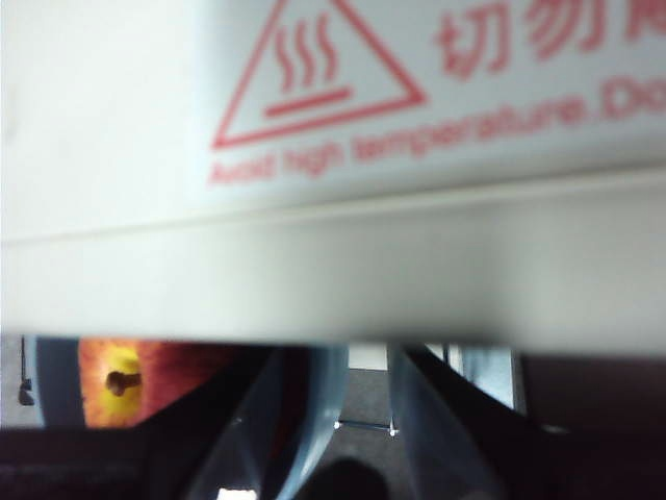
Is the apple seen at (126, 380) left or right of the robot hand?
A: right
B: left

B

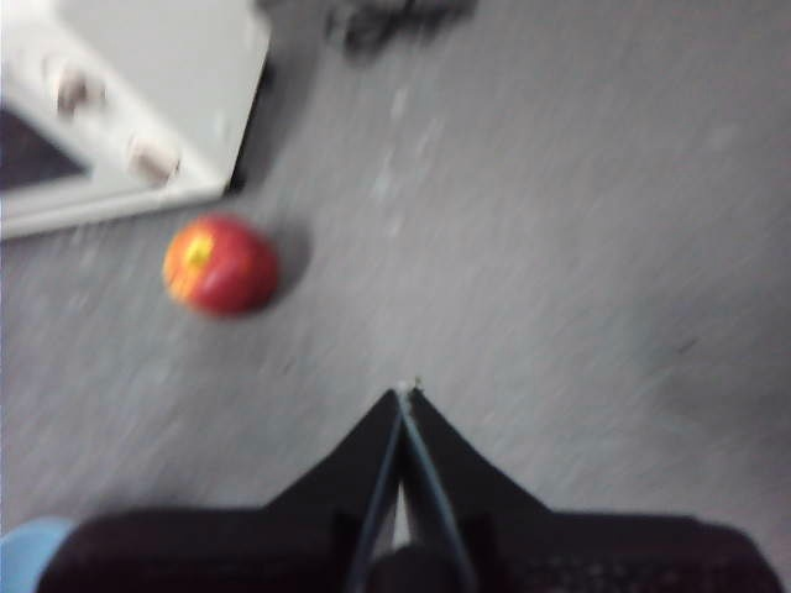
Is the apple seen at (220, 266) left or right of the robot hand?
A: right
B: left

B

